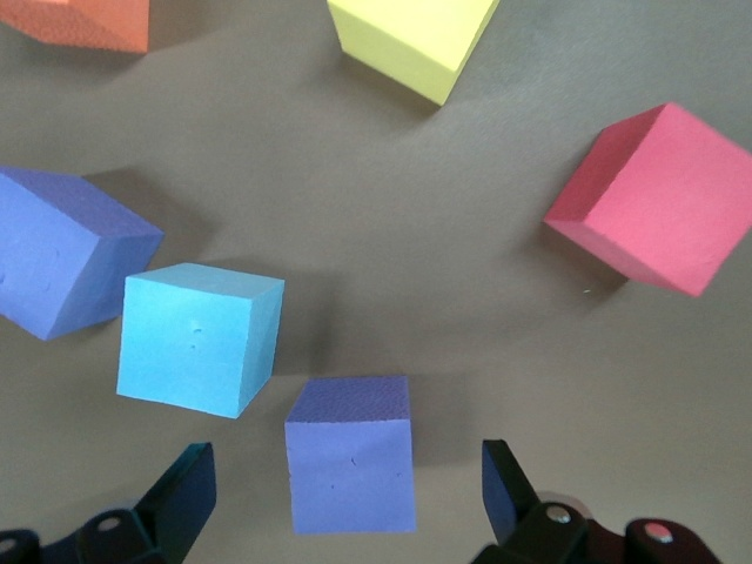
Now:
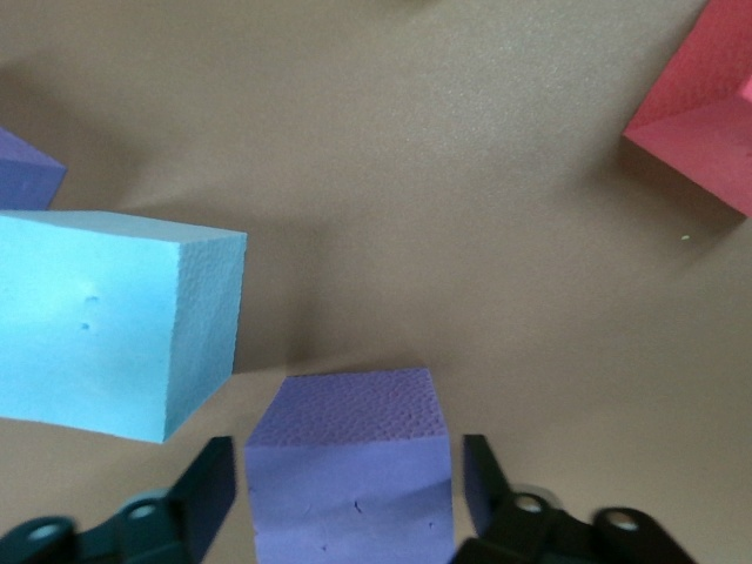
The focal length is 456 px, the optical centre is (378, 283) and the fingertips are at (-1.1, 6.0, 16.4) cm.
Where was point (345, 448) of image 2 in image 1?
[346, 425]
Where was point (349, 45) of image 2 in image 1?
[358, 157]
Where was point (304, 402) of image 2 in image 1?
[322, 396]
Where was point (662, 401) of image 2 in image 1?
[569, 403]
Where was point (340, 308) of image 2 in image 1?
[346, 333]
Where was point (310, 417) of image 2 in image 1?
[326, 406]
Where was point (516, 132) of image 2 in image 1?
[470, 217]
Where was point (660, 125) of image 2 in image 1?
[561, 222]
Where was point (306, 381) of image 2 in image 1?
[322, 382]
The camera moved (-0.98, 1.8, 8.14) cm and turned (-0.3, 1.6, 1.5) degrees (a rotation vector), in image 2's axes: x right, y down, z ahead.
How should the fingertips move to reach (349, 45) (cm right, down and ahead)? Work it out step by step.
Same point in image 1: (358, 157)
Lens distortion: small
Without the rotation = (358, 157) rotated by (0.3, -1.6, -1.5) degrees = (342, 155)
Parallax in y = 155 - 45 = 110 px
Pixels from centre = 155 - 283 = -128 px
Depth = (focal length * move down - pixels from centre * move ahead) / parallax = (456 * 1.8 - (-128) * 8.14) / 110 = (820.8 - (-1041.92)) / 110 = 1862.72 / 110 = 16.9 cm
Right of the camera = (x - centre x) * depth / focal length = (349 - 378) * 16.9 / 456 = -1.1 cm
Down from the camera = (y - centre y) * depth / focal length = (45 - 283) * 16.9 / 456 = -8.8 cm
Offset = (right, down, depth) - fingertips = (-1.1, -8.8, 16.9) - (-1.1, 6.0, 16.4) = (0.0, -14.8, 0.5) cm
Between the fingers? no
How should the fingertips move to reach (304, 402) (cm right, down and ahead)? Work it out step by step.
Same point in image 1: (322, 396)
Lens distortion: small
Without the rotation = (322, 396) rotated by (0.3, -1.6, -1.5) degrees = (312, 395)
Parallax in x = 312 - 304 = 8 px, too small to triangulate
Depth: about 15.9 cm
Right of the camera = (x - centre x) * depth / focal length = (304 - 378) * 15.9 / 456 = -2.6 cm
Down from the camera = (y - centre y) * depth / focal length = (402 - 283) * 15.9 / 456 = 4.1 cm
Offset = (right, down, depth) - fingertips = (-2.6, 4.1, 15.9) - (-1.1, 6.0, 16.4) = (-1.5, -1.9, -0.5) cm
Between the fingers? no
